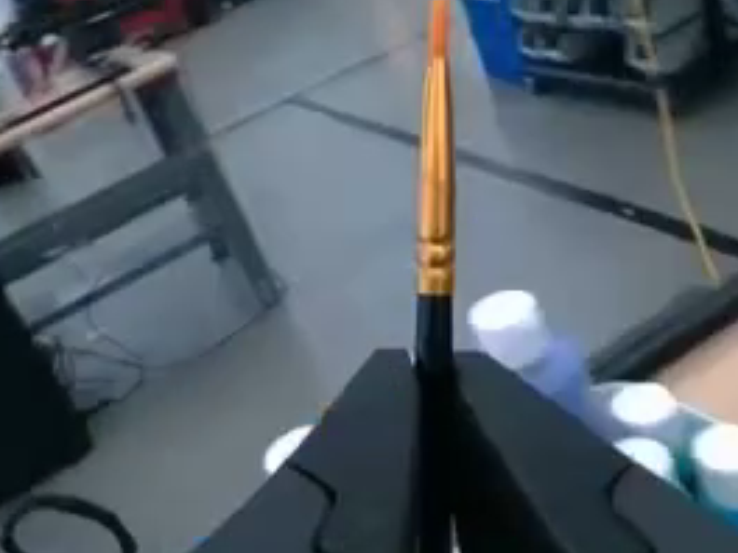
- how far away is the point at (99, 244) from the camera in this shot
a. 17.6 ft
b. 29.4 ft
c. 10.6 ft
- c.
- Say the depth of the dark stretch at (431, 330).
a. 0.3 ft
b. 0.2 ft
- a.
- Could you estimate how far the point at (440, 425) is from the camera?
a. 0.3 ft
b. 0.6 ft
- a.
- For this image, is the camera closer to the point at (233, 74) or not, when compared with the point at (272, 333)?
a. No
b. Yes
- a.
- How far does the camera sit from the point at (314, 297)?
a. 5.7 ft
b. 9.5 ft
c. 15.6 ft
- b.
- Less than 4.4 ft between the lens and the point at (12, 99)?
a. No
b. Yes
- a.
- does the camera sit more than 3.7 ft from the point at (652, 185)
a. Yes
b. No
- a.
